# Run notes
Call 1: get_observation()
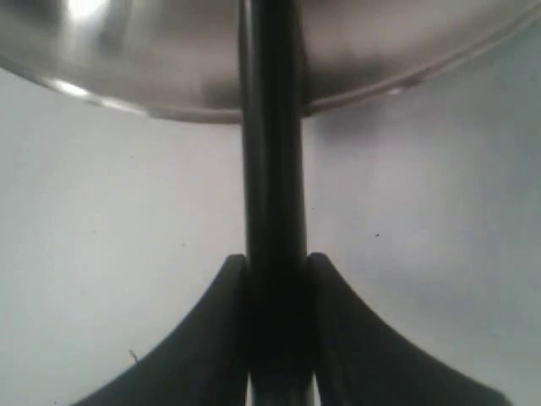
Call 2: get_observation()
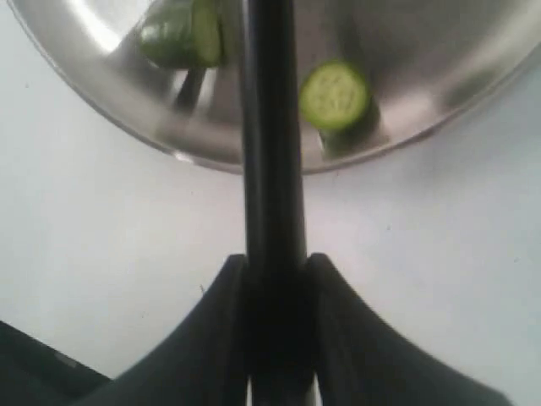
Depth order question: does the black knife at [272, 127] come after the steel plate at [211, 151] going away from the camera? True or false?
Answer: false
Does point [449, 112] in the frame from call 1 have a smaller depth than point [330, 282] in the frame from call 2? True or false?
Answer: false
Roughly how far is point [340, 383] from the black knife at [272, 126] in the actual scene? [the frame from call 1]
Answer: about 5.6 centimeters
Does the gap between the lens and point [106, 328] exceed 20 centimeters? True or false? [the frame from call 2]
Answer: true
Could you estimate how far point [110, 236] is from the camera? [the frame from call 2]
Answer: about 22.9 centimeters
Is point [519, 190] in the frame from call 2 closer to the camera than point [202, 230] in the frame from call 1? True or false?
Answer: false
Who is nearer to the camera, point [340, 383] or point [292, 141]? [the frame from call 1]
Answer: point [340, 383]
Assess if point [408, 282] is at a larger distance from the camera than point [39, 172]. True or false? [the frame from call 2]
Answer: false
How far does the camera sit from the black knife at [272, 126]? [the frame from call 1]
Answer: about 9.7 centimeters
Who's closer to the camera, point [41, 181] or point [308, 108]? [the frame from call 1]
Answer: point [308, 108]
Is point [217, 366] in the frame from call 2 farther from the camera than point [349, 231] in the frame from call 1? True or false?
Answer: false
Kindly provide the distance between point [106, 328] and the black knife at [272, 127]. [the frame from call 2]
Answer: about 20.4 centimeters
